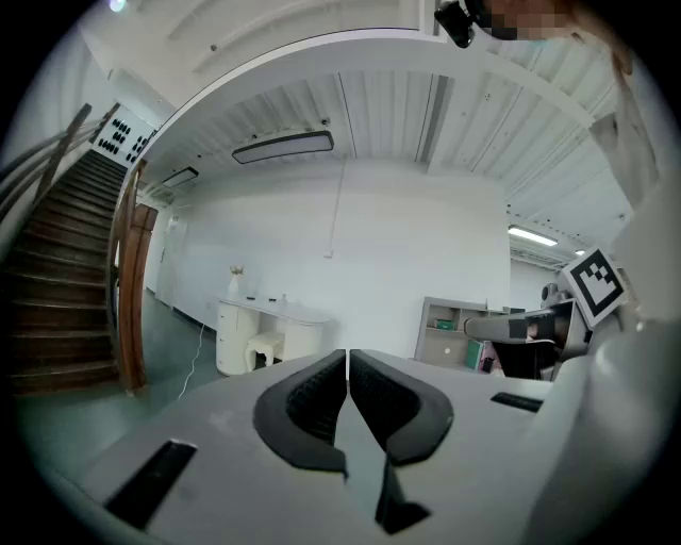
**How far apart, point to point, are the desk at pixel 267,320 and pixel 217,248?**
1.4 m

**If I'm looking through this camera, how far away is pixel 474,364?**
1.1 m

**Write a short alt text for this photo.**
A fisheye view past black gripper fingers into a white room with a dark wooden staircase on the left.

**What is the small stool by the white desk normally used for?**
Sitting on

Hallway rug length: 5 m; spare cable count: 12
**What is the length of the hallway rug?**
5 m

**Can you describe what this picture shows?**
A wide fisheye view from a gripper shows a pale surface close up, with a white desk and stool against a white wall, a wooden staircase to the left, and a black-and-white square marker to the right.

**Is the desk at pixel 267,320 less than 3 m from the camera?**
yes

